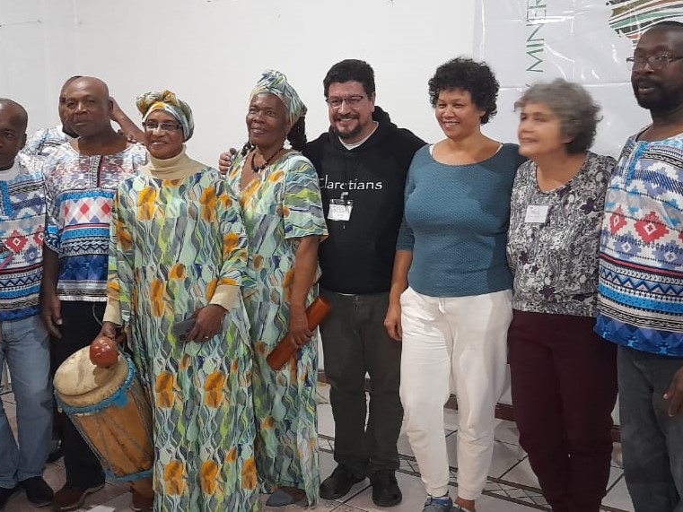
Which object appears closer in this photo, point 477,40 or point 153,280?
point 153,280

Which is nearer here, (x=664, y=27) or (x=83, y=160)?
(x=664, y=27)

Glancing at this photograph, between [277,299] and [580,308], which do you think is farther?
[277,299]

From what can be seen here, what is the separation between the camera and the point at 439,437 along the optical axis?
2.73m

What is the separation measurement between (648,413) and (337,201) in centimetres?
130

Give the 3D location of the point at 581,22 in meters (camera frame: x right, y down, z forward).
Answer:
(1.09, -1.06, 3.48)

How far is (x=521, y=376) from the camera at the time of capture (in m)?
2.49

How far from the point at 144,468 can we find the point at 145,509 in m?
0.30

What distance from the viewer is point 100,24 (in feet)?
17.5

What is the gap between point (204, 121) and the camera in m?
4.93

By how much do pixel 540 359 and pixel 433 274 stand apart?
443 millimetres

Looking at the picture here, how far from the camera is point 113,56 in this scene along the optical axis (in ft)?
17.4

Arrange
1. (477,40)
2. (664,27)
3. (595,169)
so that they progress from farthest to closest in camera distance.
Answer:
(477,40) > (595,169) > (664,27)

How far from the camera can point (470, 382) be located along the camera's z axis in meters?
2.61

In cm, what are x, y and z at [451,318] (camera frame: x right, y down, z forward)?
(38, 22, 260)

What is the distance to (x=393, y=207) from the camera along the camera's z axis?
111 inches

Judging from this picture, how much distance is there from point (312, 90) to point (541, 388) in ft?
8.38

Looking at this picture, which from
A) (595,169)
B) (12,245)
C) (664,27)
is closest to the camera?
(664,27)

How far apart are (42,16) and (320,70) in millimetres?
2341

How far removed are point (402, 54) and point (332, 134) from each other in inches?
54.6

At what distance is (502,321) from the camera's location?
2.56 metres

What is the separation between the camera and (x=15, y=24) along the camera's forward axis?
513 centimetres

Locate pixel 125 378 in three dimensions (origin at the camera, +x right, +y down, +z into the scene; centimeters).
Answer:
(-76, 43, 257)
